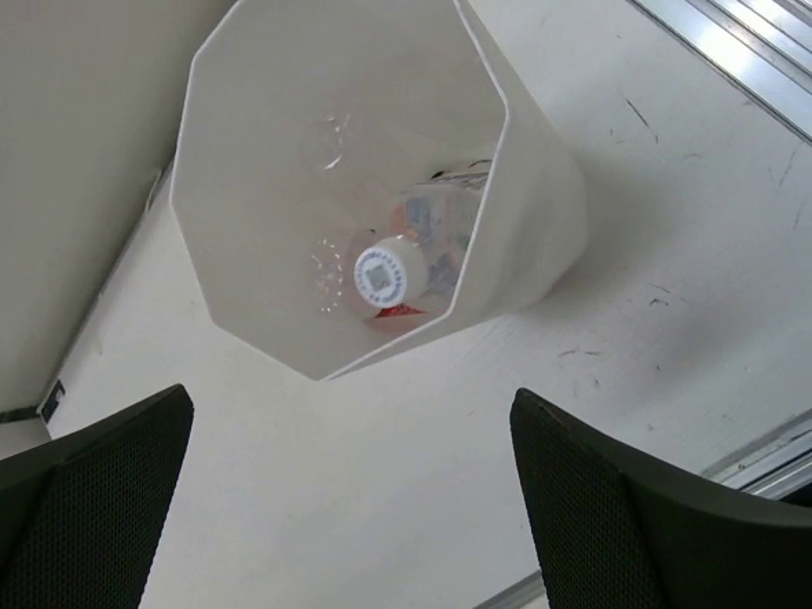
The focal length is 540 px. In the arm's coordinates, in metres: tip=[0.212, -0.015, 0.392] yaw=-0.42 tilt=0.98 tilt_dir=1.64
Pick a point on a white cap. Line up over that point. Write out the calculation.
White cap: at (386, 272)
Spot straight below the gripper: (618, 334)
Offset right in the picture ≈ -0.045 m
Offset up in the picture ≈ 0.040 m
Picture right, in the arm's axes = (cos(yaw), sin(yaw)) = (cos(-0.42), sin(-0.42)) = (0.913, -0.408)
Picture up, in the arm's axes = (-sin(yaw), cos(yaw)) = (0.408, 0.913)
Move = offset right · picture right + offset up · picture up = -0.045 · (0.913, -0.408) + 0.040 · (0.408, 0.913) = (-0.025, 0.055) m
New position = tip + move = (0.212, -0.015) + (-0.025, 0.055) = (0.187, 0.040) m
Length of the move = √((-0.025)² + 0.055²) = 0.060 m
Already lined up (within 0.02 m)? 0.060 ≥ 0.02, so no
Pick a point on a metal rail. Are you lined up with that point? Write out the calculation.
Metal rail: at (742, 42)
Spot straight below the gripper: (618, 334)
Offset right in the picture ≈ 0.079 m
Offset up in the picture ≈ 0.223 m
Picture right, in the arm's axes = (cos(yaw), sin(yaw)) = (cos(-0.42), sin(-0.42)) = (0.913, -0.408)
Picture up, in the arm's axes = (-sin(yaw), cos(yaw)) = (0.408, 0.913)
Move = offset right · picture right + offset up · picture up = 0.079 · (0.913, -0.408) + 0.223 · (0.408, 0.913) = (0.163, 0.171) m
New position = tip + move = (0.212, -0.015) + (0.163, 0.171) = (0.375, 0.156) m
Length of the move = √(0.163² + 0.171²) = 0.236 m
Lined up (within 0.02 m)? 0.236 ≥ 0.02, so no
